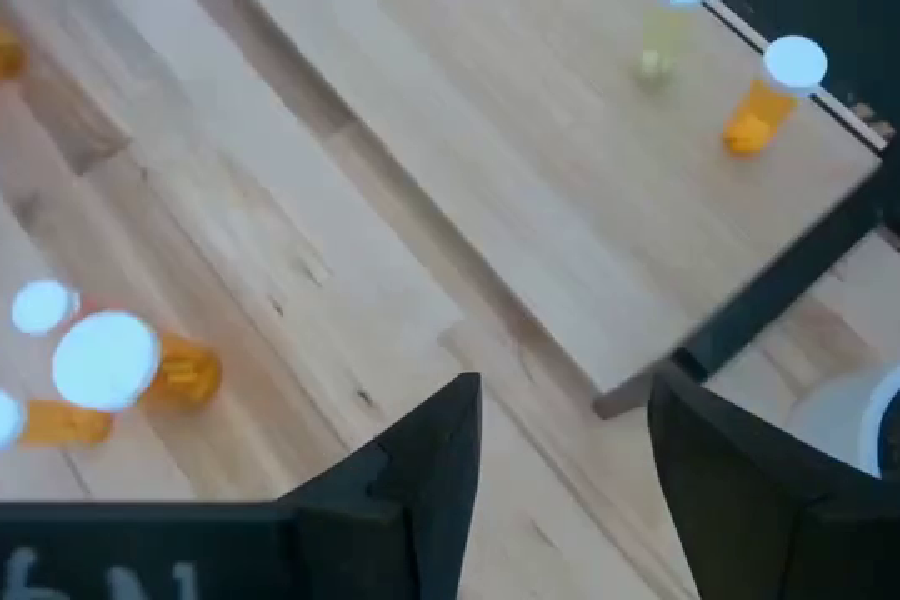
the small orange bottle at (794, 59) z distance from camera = 23 centimetres
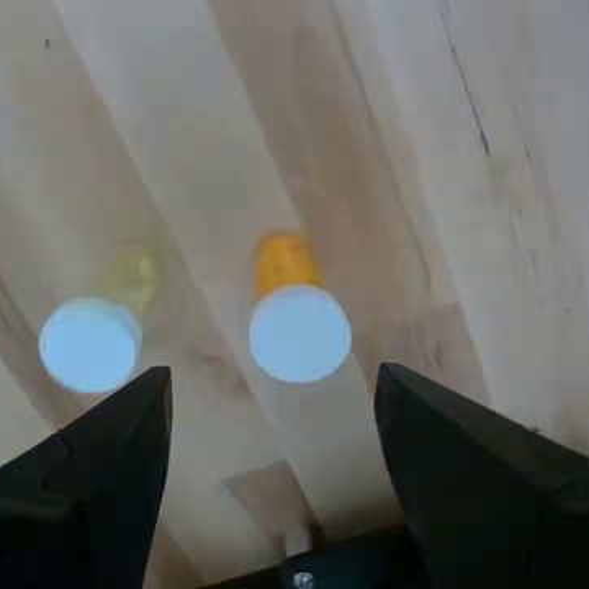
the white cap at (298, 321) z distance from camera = 14 centimetres
